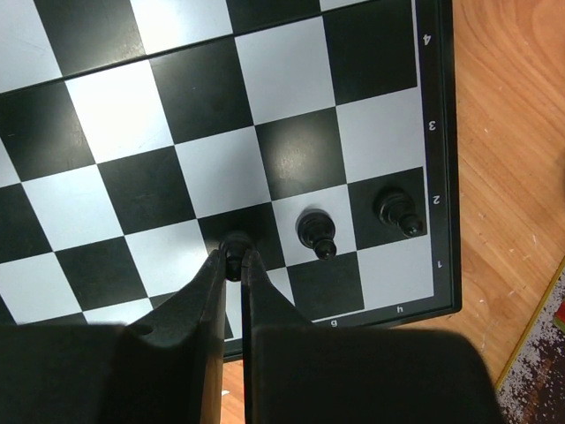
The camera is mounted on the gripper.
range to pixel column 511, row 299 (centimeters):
21
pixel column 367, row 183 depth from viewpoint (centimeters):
16
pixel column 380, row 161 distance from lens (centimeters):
16
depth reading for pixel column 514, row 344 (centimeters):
22
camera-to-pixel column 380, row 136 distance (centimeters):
15
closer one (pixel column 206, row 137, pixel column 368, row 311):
pixel column 206, row 137
